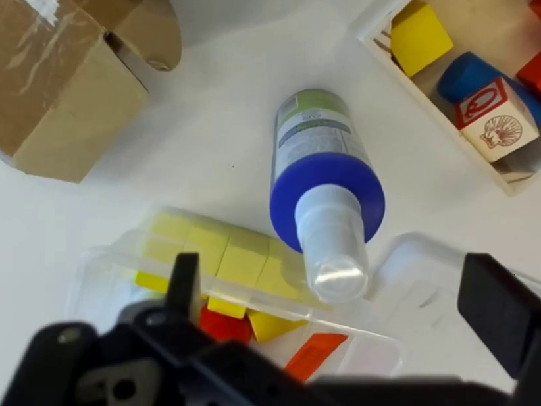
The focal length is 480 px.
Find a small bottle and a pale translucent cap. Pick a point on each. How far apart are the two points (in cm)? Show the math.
Small bottle: pixel (326, 192), depth ≈ 20.0 cm
Pale translucent cap: pixel (329, 220), depth ≈ 18.9 cm
Gap in the image plane ≈ 1.1 cm
Depth gap = 20.0 − 18.9 = 1.1 cm
Straight-line distance = √(gap in the image plane² + depth gap²) = √(1.1² + 1.1²) = 1.6 cm
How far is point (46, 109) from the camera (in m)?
0.291
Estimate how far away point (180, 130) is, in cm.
35.1
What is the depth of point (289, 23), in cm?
31.2
